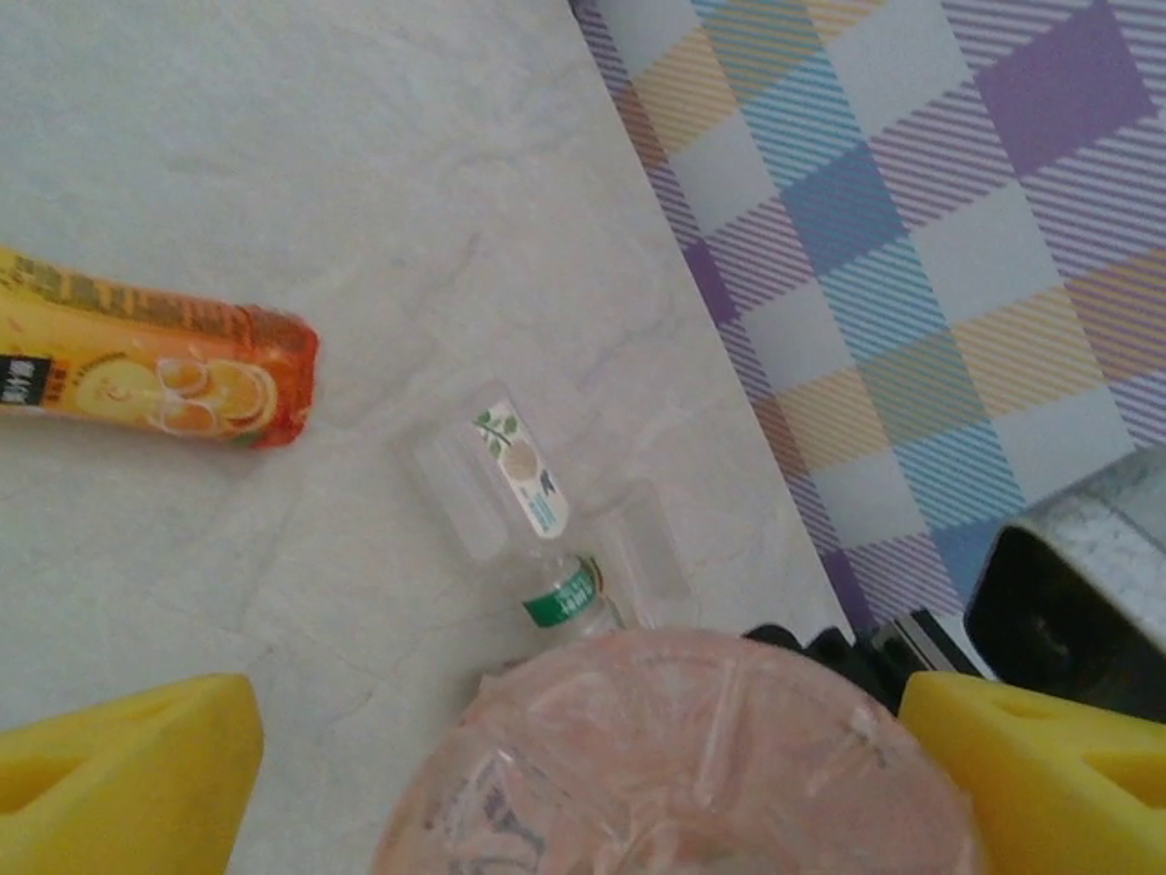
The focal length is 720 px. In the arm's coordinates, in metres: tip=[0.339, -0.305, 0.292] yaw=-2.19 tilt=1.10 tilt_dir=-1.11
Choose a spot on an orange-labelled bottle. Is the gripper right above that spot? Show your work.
Orange-labelled bottle: pixel (155, 376)
Where the gripper would land: (578, 710)
Error right in the picture ~ -0.028 m
Error up in the picture ~ 0.134 m
Picture right, in the arm's axes = (cos(yaw), sin(yaw)) = (cos(-2.19), sin(-2.19)) = (-0.580, -0.814)
Picture up, in the arm's axes = (-sin(yaw), cos(yaw)) = (0.814, -0.580)
Move = error right * picture right + error up * picture up = -0.028 * (-0.580, -0.814) + 0.134 * (0.814, -0.580) = (0.125, -0.055) m
Goal = tip + move = (0.339, -0.305) + (0.125, -0.055) = (0.464, -0.360) m
Distance to move = sqrt(0.125**2 + (-0.055)**2) = 0.137 m
Lined up (within 0.02 m)? 0.137 >= 0.02, so no
